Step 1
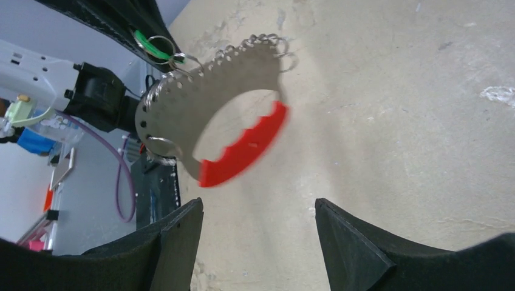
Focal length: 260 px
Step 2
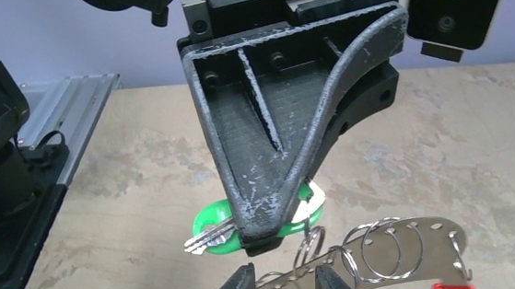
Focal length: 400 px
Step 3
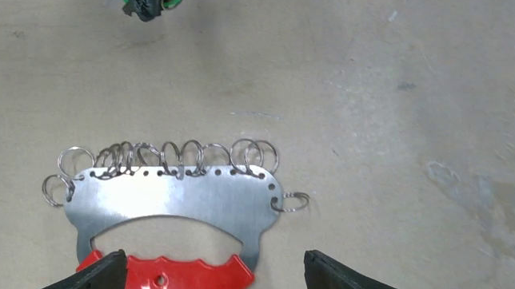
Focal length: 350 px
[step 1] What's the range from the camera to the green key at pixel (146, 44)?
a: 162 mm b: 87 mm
a
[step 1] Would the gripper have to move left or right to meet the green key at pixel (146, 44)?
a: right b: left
b
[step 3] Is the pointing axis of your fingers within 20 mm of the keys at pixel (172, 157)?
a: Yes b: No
b
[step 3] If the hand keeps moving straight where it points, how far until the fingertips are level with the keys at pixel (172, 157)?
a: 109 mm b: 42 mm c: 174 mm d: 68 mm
a
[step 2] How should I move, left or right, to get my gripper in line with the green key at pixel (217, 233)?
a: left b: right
a
